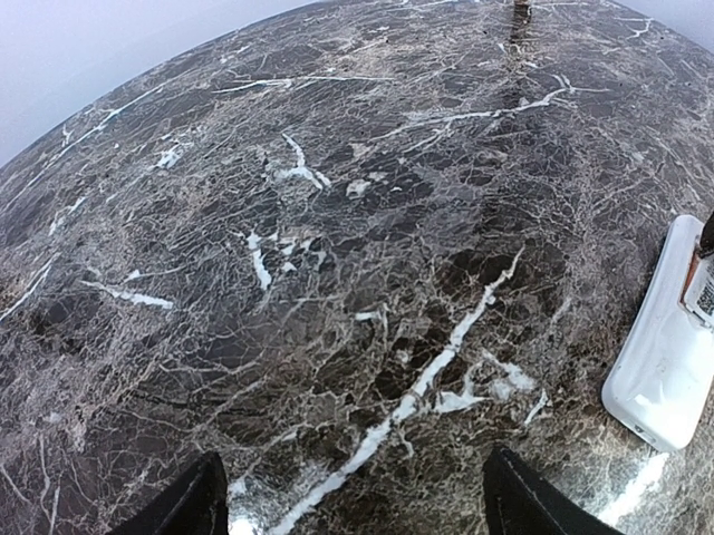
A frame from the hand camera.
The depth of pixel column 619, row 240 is 17.5 cm.
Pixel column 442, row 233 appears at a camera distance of 19.3 cm.
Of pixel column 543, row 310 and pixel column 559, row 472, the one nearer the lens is pixel column 559, row 472.
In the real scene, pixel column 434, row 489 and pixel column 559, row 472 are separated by 5.1 cm, point to point.
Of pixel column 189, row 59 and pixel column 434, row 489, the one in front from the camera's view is pixel column 434, row 489.
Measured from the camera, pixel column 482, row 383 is 14.7 cm away.
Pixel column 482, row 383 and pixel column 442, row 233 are 8.0 cm apart.
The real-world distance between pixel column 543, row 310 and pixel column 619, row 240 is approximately 7.1 cm.
